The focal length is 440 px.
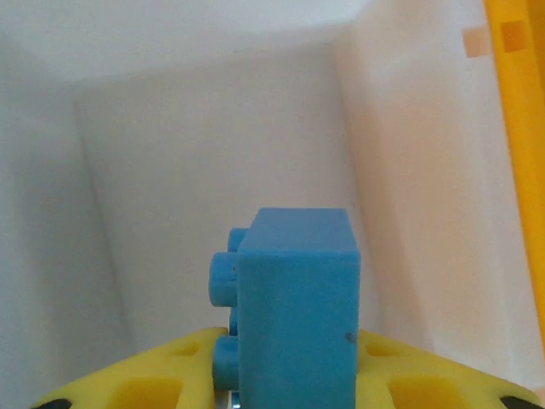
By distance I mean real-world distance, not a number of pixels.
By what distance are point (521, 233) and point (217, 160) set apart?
10.4 cm

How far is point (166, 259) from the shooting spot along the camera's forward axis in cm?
16.4

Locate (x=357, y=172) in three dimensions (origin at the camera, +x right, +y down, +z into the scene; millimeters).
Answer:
(34, -13, 173)

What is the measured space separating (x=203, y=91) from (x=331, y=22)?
2.07 inches

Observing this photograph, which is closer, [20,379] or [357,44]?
[20,379]

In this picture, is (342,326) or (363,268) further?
(363,268)

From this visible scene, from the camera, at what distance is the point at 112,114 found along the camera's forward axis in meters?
0.157

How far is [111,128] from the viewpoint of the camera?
6.18 inches

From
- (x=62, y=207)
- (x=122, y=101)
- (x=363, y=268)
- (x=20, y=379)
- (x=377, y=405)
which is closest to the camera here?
(x=377, y=405)

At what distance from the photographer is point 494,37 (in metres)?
0.098

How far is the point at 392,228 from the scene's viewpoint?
0.497 feet

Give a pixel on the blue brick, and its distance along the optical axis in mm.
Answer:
[298, 308], 67 mm

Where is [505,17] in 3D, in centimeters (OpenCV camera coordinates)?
(5.4, -4.4, 9.8)

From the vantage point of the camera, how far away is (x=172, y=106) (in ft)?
0.526

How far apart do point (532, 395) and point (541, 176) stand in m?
0.056

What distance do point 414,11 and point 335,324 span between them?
0.086m

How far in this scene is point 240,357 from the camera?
6.9cm

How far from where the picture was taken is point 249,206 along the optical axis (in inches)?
6.63
